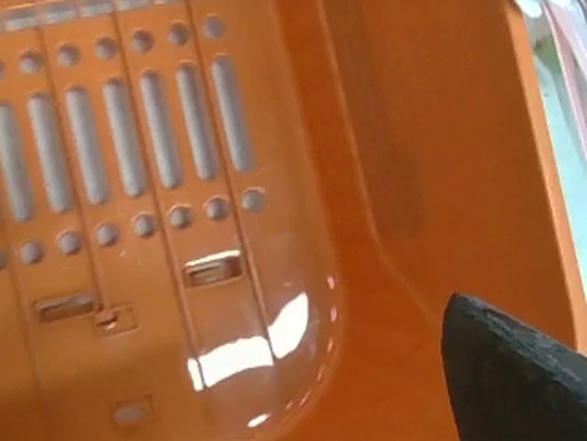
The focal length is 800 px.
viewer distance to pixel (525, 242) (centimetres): 22.5
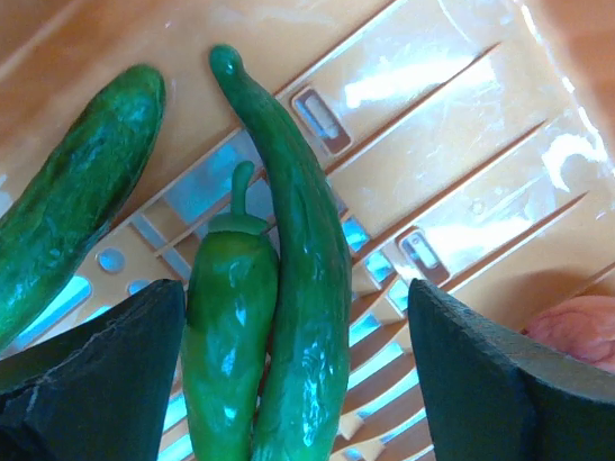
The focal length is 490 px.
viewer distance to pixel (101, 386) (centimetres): 8.8
